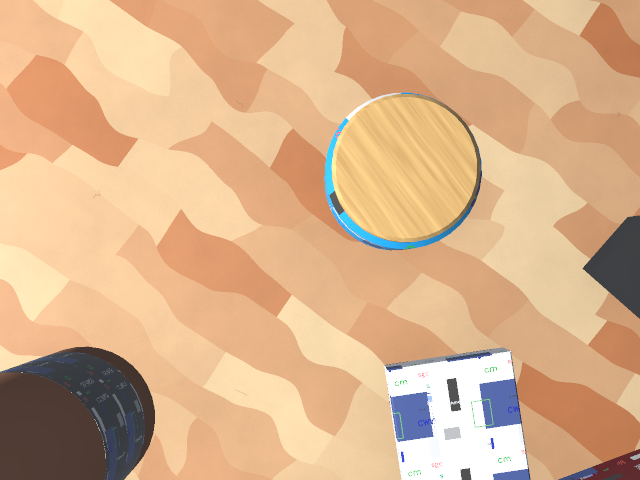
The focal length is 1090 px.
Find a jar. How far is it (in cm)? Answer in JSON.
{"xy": [402, 172], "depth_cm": 57.1}
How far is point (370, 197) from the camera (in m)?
0.571
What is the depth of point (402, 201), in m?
0.571
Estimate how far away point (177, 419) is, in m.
0.677
